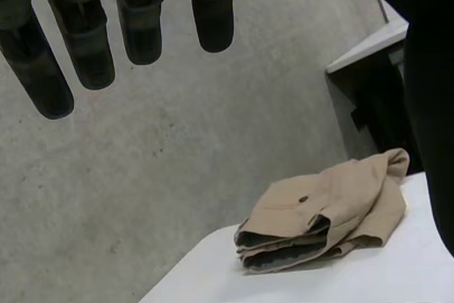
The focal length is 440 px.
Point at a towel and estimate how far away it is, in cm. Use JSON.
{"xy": [336, 211], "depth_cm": 54.1}
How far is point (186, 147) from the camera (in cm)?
99.0
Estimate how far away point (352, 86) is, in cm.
184.6
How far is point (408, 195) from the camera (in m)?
0.636
